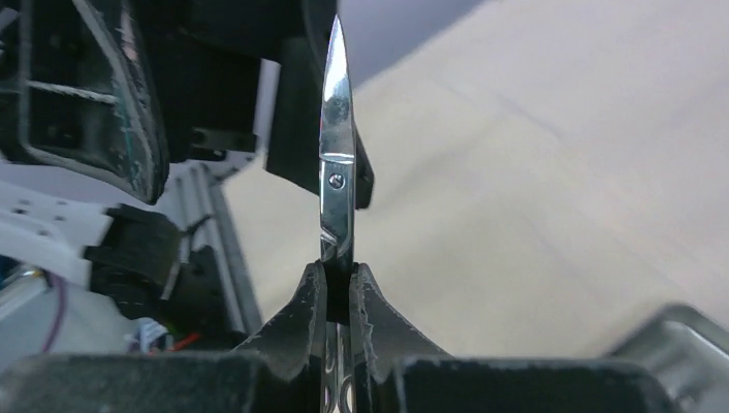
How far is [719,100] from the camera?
404 millimetres

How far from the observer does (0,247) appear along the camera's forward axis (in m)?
0.366

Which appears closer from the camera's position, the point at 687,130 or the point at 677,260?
the point at 677,260

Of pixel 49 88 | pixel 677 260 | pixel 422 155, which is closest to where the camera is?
pixel 49 88

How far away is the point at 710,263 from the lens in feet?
1.045

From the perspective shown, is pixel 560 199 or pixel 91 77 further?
pixel 560 199

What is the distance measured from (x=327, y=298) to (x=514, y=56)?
53.7 cm

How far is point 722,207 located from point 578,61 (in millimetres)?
235

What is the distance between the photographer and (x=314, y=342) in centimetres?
8.2

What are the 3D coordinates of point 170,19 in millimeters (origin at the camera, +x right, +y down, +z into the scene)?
(-77, -75, 176)

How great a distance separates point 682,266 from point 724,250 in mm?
29

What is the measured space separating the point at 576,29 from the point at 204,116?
0.508 meters

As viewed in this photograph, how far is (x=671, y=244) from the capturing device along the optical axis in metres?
0.338

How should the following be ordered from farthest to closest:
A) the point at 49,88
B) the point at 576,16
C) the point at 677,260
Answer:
the point at 576,16 → the point at 677,260 → the point at 49,88

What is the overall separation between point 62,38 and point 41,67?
12 mm

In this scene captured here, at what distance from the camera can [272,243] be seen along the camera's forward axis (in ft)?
1.718

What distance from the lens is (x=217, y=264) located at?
1.738ft

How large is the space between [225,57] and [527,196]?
1.019 ft

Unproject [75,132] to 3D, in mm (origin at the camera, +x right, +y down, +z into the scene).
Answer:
(-100, -26, 150)

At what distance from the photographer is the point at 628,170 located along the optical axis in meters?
0.393

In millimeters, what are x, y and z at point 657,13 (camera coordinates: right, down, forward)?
(323, -212, 511)

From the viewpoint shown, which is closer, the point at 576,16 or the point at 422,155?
the point at 422,155

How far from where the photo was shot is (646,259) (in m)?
0.338
